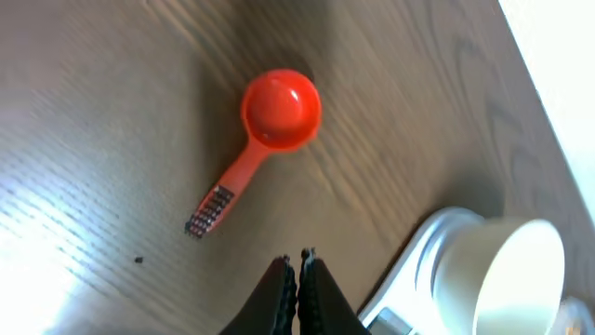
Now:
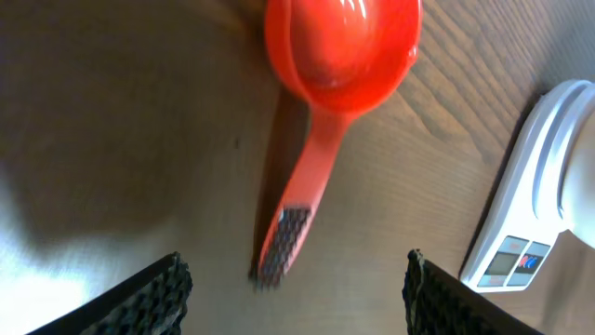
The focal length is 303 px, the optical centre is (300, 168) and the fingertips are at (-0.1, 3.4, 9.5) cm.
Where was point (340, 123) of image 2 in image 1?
[263, 151]
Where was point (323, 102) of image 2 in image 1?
[257, 138]
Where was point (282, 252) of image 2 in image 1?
[210, 215]
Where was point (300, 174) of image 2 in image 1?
[233, 169]
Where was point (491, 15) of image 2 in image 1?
[395, 143]
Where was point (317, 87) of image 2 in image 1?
[256, 132]
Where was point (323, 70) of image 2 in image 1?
[267, 127]
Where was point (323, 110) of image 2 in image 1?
[255, 141]
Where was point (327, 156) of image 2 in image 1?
[251, 164]
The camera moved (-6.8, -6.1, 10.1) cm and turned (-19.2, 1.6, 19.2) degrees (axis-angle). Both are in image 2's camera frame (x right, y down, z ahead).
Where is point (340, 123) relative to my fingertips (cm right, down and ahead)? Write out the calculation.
Match in image 1: (263, 151)
Lens distortion: small
Without the rotation = (263, 151) rotated by (19.2, -1.6, -19.2) degrees = (230, 61)
Disparity in x = 230 − 340 = -110 px
Pixels from centre = 230 − 300 = -70 px
Depth = (focal length × move right − pixels from centre × move ahead) / disparity = (303 × (-6.8) − (-70) × 10.1) / (-110) = (-2060.4 − (-707)) / (-110) = -1353.4 / (-110) = 12.3 cm
Right of the camera = (x − centre x) × depth / focal length = (340 − 300) × 12.3 / 303 = 1.6 cm
Down from the camera = (y − centre y) × depth / focal length = (123 − 168) × 12.3 / 303 = -1.8 cm
Offset = (right, down, depth) − fingertips = (1.6, -1.8, 12.3) − (-0.1, 3.4, 9.5) = (1.7, -5.2, 2.8) cm
Between the fingers? no
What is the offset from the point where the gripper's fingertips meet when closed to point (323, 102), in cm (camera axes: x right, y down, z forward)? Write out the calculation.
Match in image 1: (257, 138)
Lens distortion: small
Without the rotation = (257, 138) rotated by (19.2, -1.6, -19.2) degrees = (218, 49)
Disparity in x = 218 − 323 = -105 px
Pixels from centre = 218 − 300 = -82 px
Depth = (focal length × move right − pixels from centre × move ahead) / disparity = (303 × (-6.8) − (-82) × 10.1) / (-105) = (-2060.4 − (-828.2)) / (-105) = -1232.2 / (-105) = 11.7 cm
Right of the camera = (x − centre x) × depth / focal length = (323 − 300) × 11.7 / 303 = 0.9 cm
Down from the camera = (y − centre y) × depth / focal length = (102 − 168) × 11.7 / 303 = -2.5 cm
Offset = (right, down, depth) − fingertips = (0.9, -2.5, 11.7) − (-0.1, 3.4, 9.5) = (1.0, -5.9, 2.2) cm
Between the fingers? no
